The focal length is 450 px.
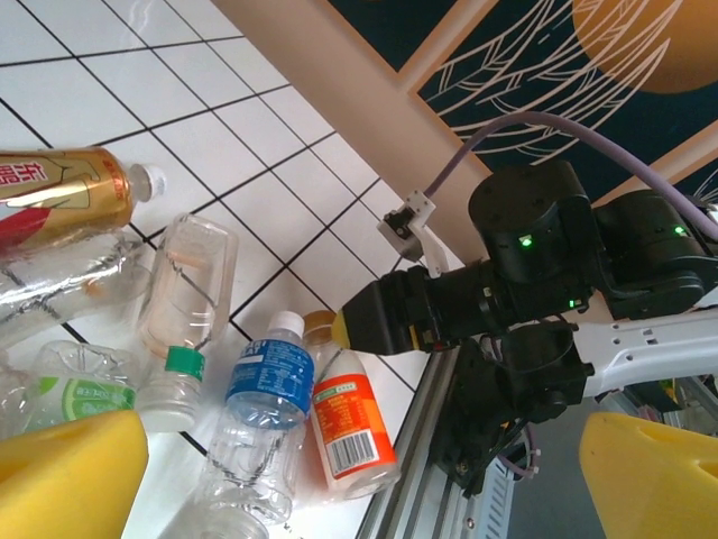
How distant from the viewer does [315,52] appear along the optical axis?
0.708 meters

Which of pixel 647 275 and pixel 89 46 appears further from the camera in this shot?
pixel 89 46

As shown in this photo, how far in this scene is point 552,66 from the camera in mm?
599

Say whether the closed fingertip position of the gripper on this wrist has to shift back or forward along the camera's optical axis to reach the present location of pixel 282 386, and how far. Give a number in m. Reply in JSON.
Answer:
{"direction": "forward", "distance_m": 0.227}

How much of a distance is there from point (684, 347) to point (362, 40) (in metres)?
0.581

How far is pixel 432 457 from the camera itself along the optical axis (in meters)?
0.454

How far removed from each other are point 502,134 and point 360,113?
228 millimetres

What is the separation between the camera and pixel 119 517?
0.086 m

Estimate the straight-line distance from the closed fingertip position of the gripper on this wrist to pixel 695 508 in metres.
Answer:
0.056

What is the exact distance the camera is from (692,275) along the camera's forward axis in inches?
11.05

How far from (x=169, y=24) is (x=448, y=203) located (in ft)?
1.585

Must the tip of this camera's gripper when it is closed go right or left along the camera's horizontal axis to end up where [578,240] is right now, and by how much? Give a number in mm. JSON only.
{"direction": "right", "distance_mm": 141}

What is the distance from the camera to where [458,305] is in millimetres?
344

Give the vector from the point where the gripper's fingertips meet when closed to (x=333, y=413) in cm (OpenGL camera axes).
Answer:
(-2.0, -7.8, -25.7)

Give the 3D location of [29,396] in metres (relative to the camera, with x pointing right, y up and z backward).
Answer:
(-0.171, -0.065, -0.230)

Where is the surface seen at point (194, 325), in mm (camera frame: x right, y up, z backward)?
(-125, -41, -342)

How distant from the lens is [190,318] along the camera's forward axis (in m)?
0.341

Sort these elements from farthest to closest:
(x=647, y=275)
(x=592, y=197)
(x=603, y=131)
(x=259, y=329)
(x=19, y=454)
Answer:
(x=592, y=197), (x=603, y=131), (x=259, y=329), (x=647, y=275), (x=19, y=454)

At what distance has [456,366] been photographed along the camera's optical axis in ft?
1.789

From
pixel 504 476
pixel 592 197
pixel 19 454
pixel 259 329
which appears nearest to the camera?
pixel 19 454

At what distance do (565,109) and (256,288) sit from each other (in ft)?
1.630

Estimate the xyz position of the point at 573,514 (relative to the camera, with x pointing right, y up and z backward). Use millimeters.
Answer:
(270, -302, -546)

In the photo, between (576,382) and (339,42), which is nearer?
(576,382)

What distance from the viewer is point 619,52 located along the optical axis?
0.561 metres

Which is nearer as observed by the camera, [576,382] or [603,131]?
[576,382]

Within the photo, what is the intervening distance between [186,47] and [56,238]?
378 mm

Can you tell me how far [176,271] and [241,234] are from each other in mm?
113
